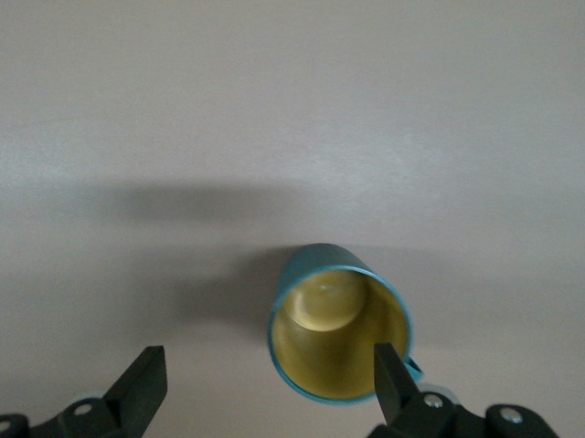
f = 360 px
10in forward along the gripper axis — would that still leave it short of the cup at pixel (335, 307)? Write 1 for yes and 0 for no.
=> 0
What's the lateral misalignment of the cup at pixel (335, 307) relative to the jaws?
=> Right by 4.6cm.
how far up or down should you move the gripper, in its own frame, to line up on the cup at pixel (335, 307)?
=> Down by 2.6cm.
